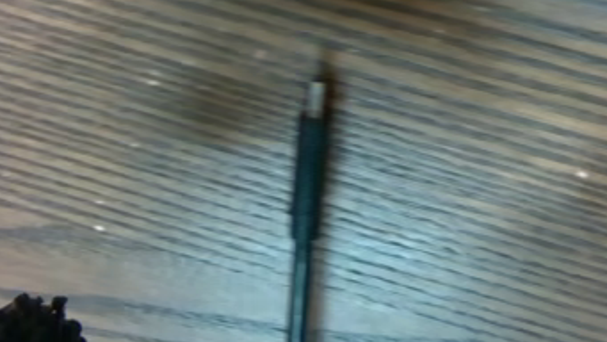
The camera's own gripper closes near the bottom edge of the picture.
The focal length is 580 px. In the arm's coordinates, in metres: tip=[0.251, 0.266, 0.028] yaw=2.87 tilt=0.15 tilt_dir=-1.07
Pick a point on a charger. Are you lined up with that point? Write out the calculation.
Charger: at (301, 293)
Where the gripper would land: (365, 221)
Error right in the image ≈ -0.015 m
Error up in the image ≈ -0.021 m
Image right, in the arm's axes = (cos(yaw), sin(yaw)) = (cos(2.87), sin(2.87)) = (-0.963, 0.268)
Image up, in the arm's axes = (-sin(yaw), cos(yaw)) = (-0.268, -0.963)
Move = error right × image right + error up × image up = -0.015 × (-0.963, 0.268) + (-0.021) × (-0.268, -0.963) = (0.020, 0.016) m
New position = tip + move = (0.251, 0.266) + (0.020, 0.016) = (0.271, 0.282) m
Length of the move = √(0.020² + 0.016²) = 0.026 m
Lined up (within 0.02 m)? 0.026 ≥ 0.02, so no
